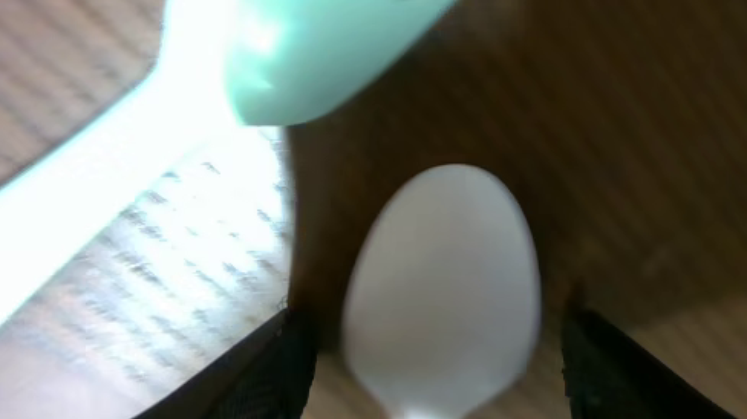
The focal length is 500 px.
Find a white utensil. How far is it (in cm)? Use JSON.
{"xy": [444, 294], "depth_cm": 8.9}
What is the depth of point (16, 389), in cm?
10.0
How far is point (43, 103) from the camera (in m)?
0.08
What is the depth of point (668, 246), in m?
0.09
